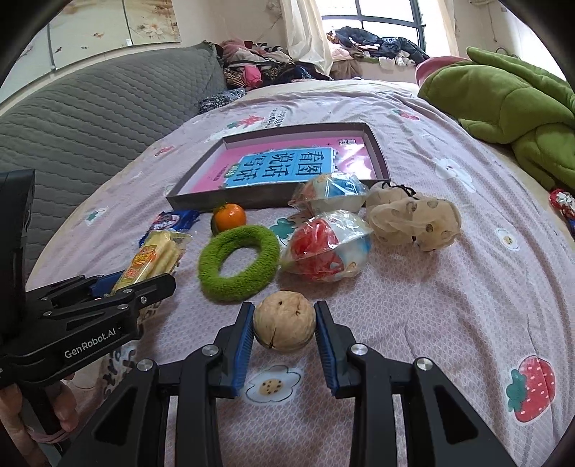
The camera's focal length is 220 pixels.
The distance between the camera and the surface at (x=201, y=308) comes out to 17 centimetres.
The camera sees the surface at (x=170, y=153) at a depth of 52 centimetres.
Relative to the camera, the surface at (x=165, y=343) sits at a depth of 15 centimetres.
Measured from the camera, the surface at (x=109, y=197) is 42 centimetres away.
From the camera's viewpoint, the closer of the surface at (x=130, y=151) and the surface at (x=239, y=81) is the surface at (x=130, y=151).
